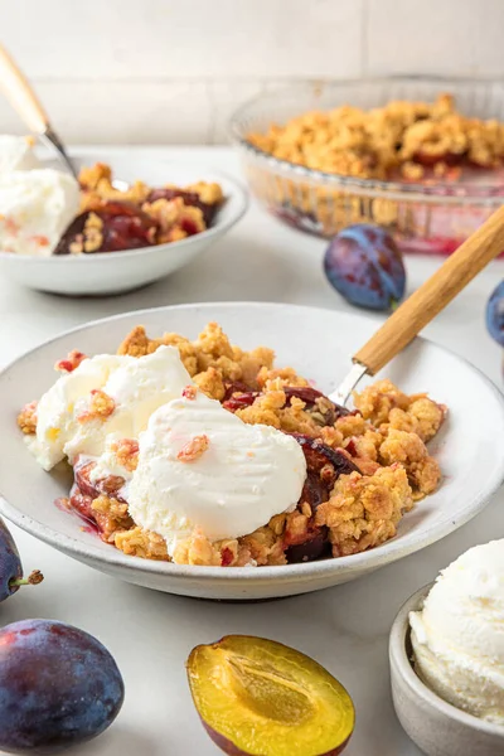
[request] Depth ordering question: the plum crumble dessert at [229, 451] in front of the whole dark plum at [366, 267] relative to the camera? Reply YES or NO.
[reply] YES.
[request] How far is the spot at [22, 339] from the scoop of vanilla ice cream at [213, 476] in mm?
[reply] 270 mm.
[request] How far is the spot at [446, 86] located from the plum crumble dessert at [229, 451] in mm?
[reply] 613 mm.
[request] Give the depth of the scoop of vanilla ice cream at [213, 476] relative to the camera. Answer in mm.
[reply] 559 mm.
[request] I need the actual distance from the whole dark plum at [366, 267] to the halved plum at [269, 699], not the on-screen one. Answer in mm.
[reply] 346 mm.
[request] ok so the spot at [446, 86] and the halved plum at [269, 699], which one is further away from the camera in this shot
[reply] The spot at [446, 86].
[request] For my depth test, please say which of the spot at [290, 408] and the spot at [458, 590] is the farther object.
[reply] The spot at [290, 408].
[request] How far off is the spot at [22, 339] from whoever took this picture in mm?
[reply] 804 mm.
